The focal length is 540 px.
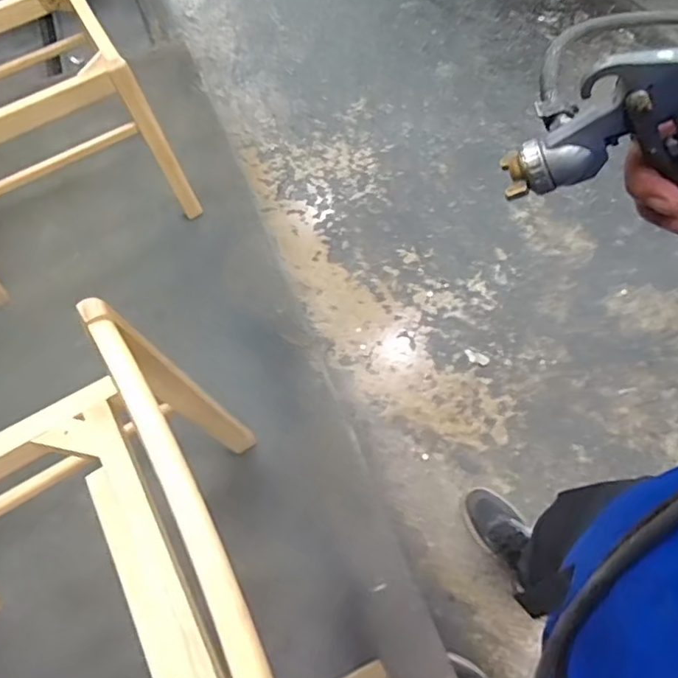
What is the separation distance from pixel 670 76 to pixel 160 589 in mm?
612

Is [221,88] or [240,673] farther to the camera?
[221,88]

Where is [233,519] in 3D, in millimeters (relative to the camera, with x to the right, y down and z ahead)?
(-177, 295, 978)

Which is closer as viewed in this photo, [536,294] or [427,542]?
[427,542]

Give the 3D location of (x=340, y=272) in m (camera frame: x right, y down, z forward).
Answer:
(0.009, -0.240, 1.807)

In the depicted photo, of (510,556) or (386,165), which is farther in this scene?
(386,165)

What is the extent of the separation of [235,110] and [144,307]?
1.30 m

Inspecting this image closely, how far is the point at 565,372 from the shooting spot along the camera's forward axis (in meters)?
1.57

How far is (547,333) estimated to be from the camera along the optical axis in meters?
1.63

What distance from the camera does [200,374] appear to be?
121.5cm

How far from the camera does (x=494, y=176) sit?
190.0 cm

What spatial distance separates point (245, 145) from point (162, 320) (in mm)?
1111

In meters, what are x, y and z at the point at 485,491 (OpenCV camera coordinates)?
(0.363, 0.360, 1.396)

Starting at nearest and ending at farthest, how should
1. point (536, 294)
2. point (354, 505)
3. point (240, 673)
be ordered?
point (240, 673) < point (354, 505) < point (536, 294)

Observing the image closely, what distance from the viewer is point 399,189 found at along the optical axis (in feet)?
6.38

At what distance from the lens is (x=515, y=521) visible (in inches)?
51.96

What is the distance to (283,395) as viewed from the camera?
3.881 ft

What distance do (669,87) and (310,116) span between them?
7.124 ft

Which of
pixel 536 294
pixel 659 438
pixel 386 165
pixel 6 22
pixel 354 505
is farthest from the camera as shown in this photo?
pixel 386 165

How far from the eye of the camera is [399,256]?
1829mm

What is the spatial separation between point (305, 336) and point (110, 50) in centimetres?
70.0

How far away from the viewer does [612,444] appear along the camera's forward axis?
143.8 centimetres

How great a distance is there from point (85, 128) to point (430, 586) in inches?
63.70
